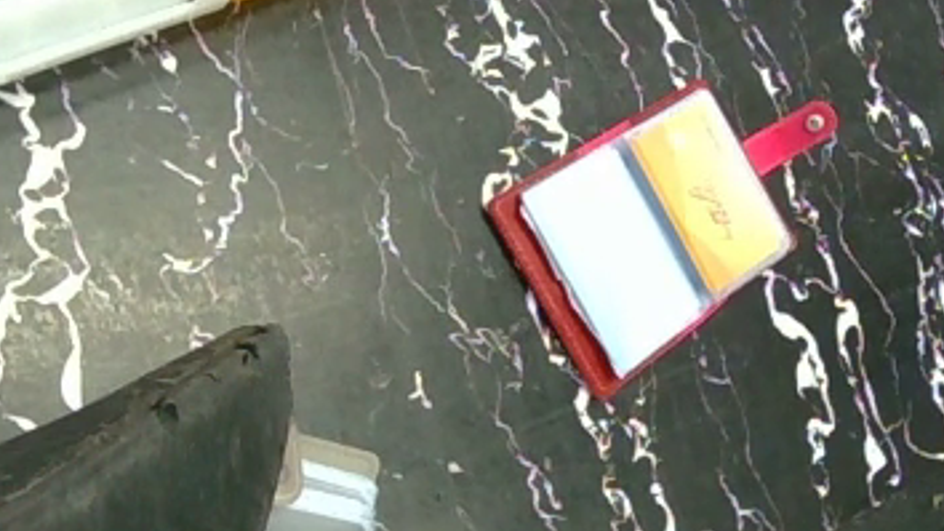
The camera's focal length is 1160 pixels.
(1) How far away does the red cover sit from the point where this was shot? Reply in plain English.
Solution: Around 63.1 cm.
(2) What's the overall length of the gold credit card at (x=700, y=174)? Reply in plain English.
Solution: I make the gold credit card at (x=700, y=174) about 9.2 cm.
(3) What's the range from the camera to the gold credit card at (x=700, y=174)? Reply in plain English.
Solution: About 57.7 cm.
